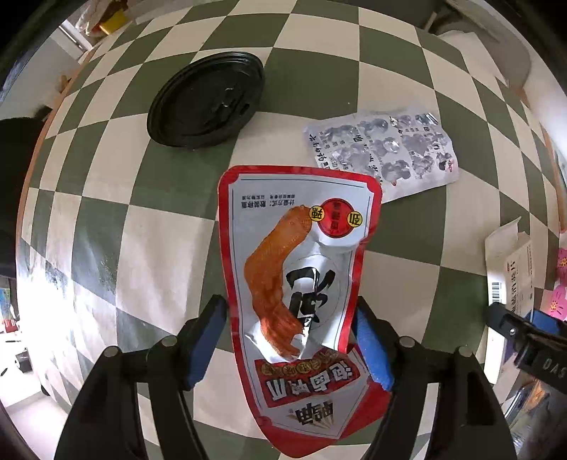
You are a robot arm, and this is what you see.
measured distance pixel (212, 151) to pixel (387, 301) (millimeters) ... 157
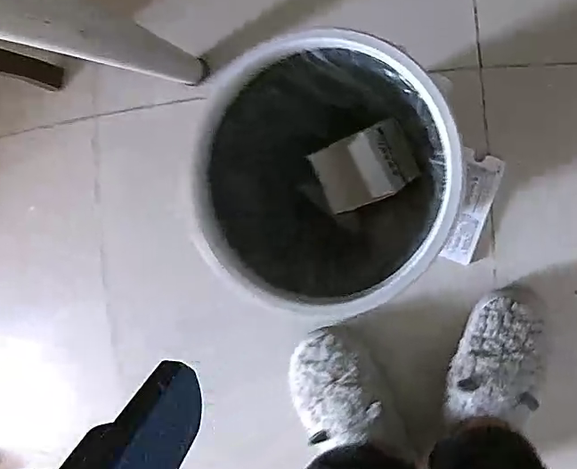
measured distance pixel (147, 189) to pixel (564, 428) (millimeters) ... 703
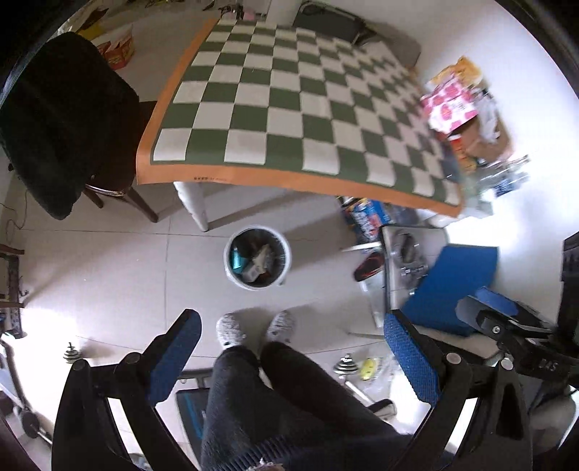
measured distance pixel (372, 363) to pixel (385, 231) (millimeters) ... 723
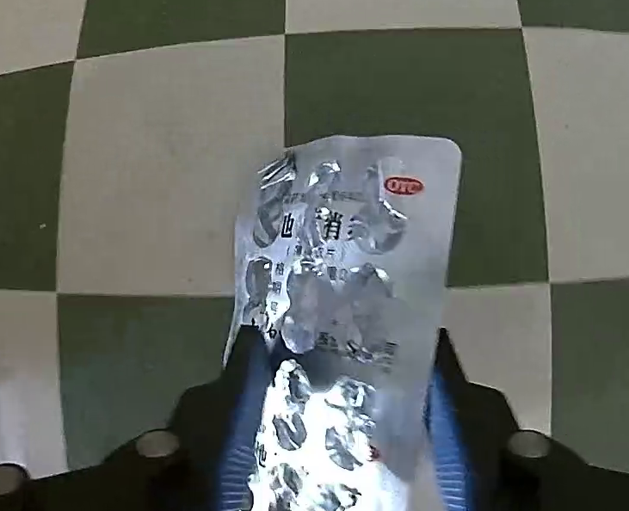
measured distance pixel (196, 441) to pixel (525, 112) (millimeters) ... 113
